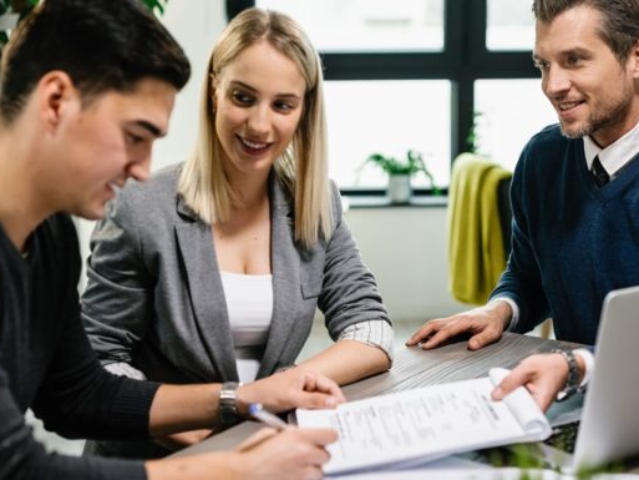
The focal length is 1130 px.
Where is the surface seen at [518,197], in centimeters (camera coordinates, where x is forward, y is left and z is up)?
(214, -38, 8)

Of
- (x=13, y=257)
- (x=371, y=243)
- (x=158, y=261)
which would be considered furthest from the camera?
(x=371, y=243)

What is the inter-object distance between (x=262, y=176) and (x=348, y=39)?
2.96 metres

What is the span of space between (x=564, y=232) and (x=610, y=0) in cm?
41

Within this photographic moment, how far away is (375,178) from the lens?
487 cm

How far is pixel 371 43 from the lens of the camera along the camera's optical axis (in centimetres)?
472

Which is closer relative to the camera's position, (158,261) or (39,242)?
(39,242)

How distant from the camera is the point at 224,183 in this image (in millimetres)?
1843

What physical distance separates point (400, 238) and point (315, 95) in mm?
2838

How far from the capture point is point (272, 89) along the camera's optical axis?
1.77 m

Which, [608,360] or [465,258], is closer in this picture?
[608,360]

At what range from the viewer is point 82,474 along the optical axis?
1208 millimetres

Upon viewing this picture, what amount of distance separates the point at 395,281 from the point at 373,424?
327 cm

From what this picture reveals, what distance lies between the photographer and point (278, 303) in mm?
1808

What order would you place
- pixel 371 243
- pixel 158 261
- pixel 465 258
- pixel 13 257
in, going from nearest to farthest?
1. pixel 13 257
2. pixel 158 261
3. pixel 465 258
4. pixel 371 243

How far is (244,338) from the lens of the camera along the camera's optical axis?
1.83 metres

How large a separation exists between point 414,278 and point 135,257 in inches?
119

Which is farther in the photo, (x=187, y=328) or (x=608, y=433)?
(x=187, y=328)

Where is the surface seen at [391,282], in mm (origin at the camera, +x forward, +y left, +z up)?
(4703, -302, -177)

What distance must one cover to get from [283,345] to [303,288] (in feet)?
0.33

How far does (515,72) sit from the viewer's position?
15.3ft

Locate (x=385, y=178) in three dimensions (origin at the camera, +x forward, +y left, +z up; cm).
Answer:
(486, -28, 26)

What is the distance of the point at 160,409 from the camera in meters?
1.55
